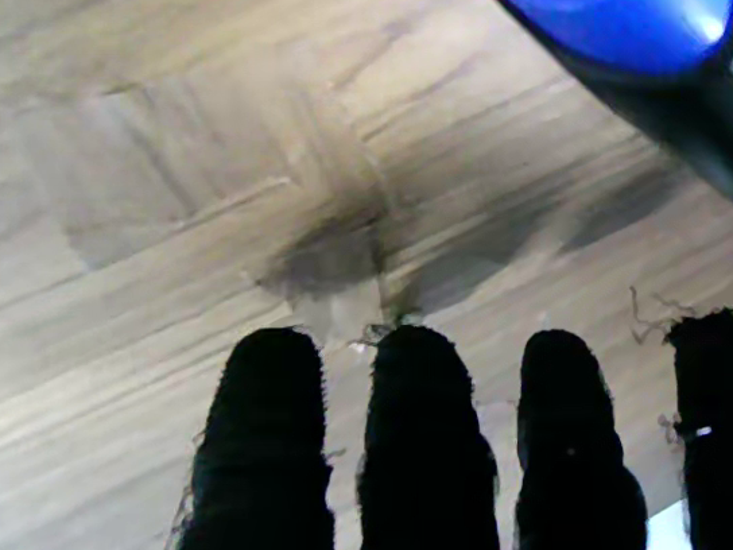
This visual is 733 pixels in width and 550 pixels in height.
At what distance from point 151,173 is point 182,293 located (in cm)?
2.9

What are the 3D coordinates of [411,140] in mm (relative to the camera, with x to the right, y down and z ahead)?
(8, -24, 130)

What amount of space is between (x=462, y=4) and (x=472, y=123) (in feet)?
0.082

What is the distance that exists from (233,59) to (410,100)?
0.029 metres

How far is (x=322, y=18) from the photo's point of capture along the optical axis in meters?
0.108

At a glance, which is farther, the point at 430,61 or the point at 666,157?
the point at 666,157

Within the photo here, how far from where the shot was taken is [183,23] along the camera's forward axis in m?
0.103

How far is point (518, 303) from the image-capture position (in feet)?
0.600

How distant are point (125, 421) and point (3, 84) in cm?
8.2

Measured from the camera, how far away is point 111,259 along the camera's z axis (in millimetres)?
132

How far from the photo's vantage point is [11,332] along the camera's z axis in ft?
0.452

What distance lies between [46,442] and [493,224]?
3.76 inches

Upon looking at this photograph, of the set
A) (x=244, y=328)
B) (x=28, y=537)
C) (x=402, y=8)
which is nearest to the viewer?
(x=402, y=8)

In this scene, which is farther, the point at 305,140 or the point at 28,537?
the point at 28,537

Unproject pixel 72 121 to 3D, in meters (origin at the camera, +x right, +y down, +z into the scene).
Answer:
(-0.038, -0.021, 0.110)

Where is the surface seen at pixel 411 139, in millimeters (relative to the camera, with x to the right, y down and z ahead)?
(8, -24, 130)

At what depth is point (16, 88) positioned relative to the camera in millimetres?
104

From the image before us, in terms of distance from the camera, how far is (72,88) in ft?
0.349

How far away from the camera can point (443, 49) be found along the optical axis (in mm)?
117

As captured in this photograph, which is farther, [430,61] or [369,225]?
[369,225]

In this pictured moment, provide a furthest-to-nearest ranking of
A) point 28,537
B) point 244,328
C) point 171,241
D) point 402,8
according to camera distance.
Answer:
point 28,537 → point 244,328 → point 171,241 → point 402,8

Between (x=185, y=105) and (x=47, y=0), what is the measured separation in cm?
2.2

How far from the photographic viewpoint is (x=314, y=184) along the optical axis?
0.431 ft
